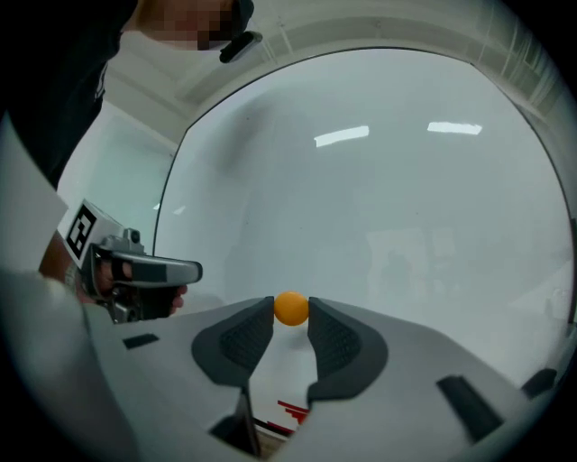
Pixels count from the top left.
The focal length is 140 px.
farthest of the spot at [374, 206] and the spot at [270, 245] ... spot at [270, 245]
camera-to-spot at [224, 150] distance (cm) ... 26.7
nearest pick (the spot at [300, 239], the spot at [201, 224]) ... spot at [300, 239]
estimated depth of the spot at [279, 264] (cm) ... 16.9
